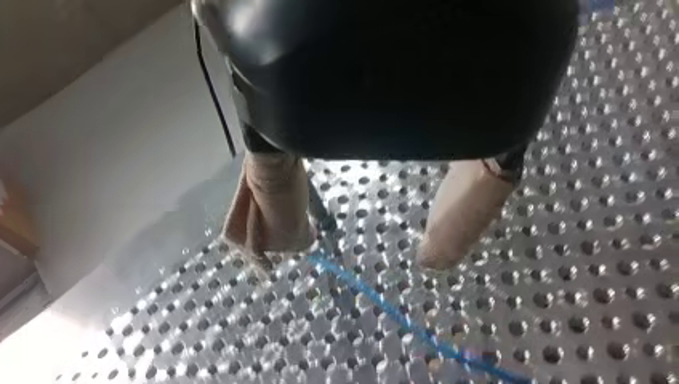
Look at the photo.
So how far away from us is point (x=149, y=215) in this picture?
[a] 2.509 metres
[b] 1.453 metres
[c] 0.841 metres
b
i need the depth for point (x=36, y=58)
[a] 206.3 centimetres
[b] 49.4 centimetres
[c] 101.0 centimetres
a
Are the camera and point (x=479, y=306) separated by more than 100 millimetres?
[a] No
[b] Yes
b
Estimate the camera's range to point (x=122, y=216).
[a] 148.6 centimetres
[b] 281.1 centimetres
a
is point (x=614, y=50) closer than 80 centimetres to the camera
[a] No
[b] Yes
b
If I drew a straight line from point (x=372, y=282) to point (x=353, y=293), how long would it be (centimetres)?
1.3 centimetres
